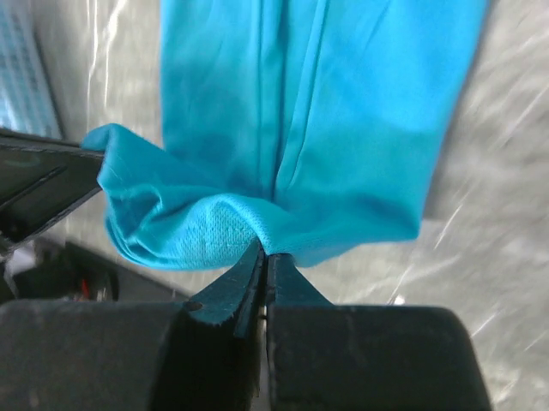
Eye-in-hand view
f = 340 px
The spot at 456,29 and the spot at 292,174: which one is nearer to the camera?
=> The spot at 456,29
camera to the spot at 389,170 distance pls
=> Around 19.6 centimetres
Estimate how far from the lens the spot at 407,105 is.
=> Around 18.5 centimetres
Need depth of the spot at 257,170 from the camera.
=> Around 24.4 centimetres
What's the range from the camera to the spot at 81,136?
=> Around 38.5 centimetres
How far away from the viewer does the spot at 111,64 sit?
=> Around 32.6 centimetres
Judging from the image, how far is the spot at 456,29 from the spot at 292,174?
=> Around 12.4 centimetres
